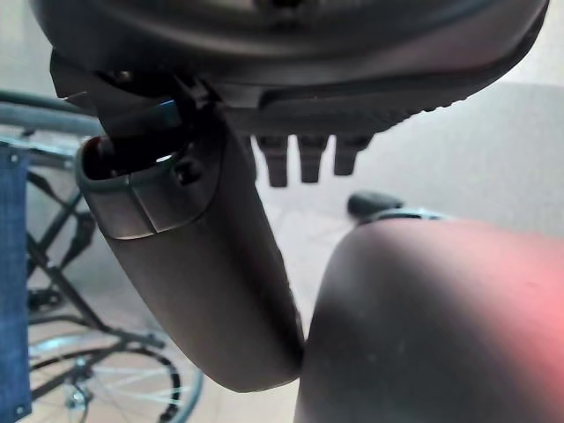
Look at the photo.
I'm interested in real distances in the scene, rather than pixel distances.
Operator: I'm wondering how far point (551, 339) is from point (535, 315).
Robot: Approximately 0.7 cm.
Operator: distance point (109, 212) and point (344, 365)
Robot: Approximately 6.9 cm.
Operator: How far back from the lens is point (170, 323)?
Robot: Approximately 8.0 cm.
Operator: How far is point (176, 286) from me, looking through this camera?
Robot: Approximately 7.2 cm.
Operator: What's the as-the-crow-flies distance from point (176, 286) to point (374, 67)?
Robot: Approximately 6.9 cm.
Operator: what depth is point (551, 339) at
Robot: Approximately 6.1 cm.
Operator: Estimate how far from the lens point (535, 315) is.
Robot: Approximately 6.8 cm.
